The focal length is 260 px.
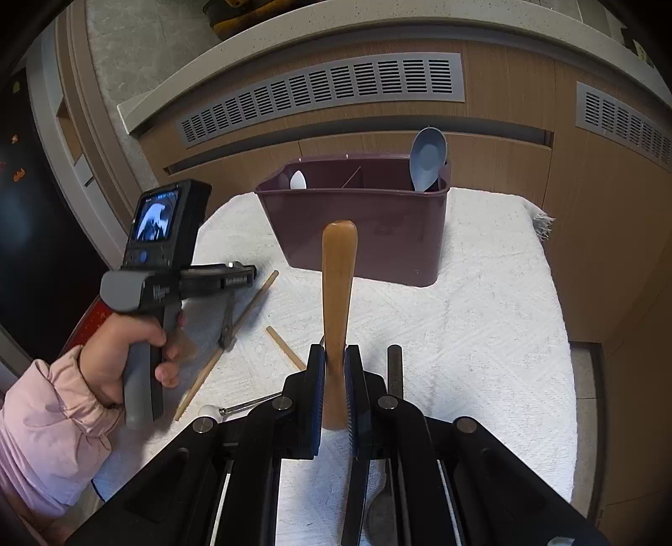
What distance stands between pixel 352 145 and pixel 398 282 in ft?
0.903

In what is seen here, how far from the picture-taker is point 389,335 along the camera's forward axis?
0.222 meters

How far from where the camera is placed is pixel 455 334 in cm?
20.6

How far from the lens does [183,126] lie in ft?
1.455

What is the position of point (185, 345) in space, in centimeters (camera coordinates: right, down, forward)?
(-13.5, 5.5, 20.1)

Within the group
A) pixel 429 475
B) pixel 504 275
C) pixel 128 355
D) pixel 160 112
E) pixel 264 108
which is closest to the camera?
pixel 429 475

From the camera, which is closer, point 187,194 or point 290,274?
point 187,194

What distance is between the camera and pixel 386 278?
261 mm

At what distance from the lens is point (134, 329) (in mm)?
145

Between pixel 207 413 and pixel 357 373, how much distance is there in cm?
18.1

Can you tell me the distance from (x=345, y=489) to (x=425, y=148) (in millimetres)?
293

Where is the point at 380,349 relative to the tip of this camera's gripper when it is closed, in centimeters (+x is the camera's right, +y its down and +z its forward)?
(3.8, 1.8, 8.4)

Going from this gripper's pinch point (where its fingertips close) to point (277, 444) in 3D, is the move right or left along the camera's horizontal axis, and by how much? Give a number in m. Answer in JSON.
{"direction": "left", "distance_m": 0.017}

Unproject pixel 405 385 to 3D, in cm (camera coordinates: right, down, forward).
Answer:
(5.5, 7.8, 18.6)

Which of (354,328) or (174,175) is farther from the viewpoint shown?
(174,175)

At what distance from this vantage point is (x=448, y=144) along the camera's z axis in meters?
0.334

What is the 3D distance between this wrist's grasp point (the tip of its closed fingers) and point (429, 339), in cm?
11.3

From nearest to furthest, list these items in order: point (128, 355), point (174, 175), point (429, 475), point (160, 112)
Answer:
1. point (429, 475)
2. point (128, 355)
3. point (160, 112)
4. point (174, 175)

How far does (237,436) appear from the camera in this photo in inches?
2.43

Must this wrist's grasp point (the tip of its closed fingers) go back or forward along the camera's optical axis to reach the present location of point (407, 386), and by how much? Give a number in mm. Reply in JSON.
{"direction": "forward", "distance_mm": 56}

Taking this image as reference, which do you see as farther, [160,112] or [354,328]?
[160,112]

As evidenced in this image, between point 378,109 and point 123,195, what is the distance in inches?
26.81

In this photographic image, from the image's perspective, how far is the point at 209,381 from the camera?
0.727 feet

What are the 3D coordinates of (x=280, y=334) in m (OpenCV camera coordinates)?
(-0.053, 0.049, 0.246)

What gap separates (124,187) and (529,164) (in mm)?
917

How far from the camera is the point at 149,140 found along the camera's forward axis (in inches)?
19.38
